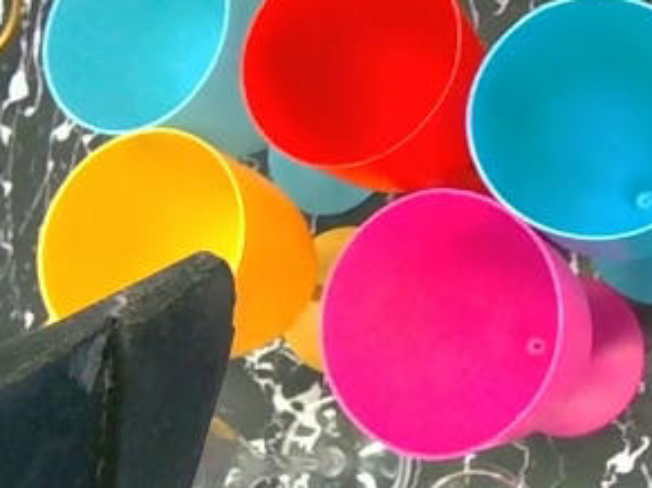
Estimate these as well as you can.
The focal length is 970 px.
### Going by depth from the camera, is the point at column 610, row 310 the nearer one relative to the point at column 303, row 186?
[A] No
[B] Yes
[B]

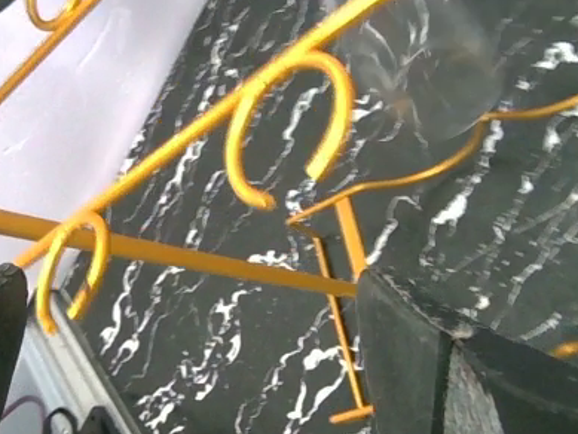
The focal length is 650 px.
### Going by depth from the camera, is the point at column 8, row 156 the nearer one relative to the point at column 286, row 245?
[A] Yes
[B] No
[B]

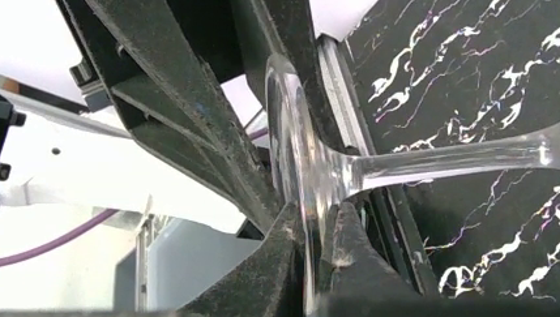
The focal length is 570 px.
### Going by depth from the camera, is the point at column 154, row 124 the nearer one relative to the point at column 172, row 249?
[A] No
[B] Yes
[B]

